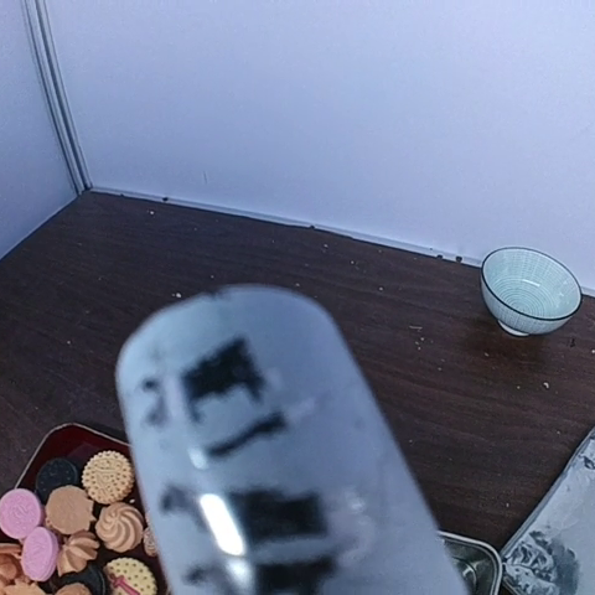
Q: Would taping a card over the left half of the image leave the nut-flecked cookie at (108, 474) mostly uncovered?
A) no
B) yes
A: A
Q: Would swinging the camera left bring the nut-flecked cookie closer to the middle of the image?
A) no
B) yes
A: B
